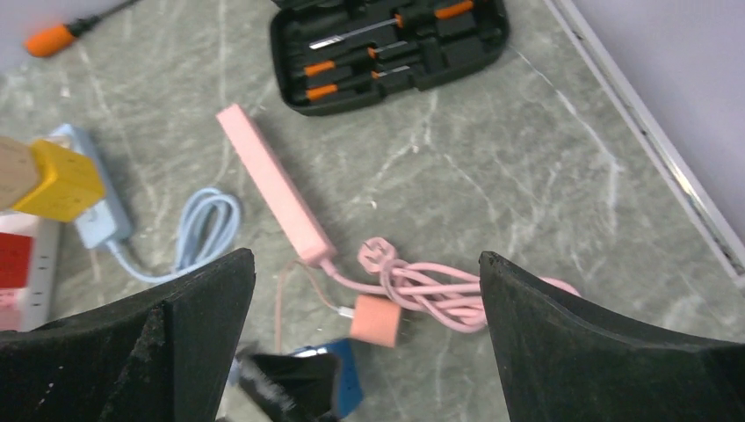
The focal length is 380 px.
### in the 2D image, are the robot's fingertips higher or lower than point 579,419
Higher

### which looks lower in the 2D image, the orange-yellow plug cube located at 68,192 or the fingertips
The fingertips

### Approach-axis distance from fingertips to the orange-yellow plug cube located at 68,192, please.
7.5 inches

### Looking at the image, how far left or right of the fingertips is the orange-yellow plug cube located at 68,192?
Left by 12.9 inches

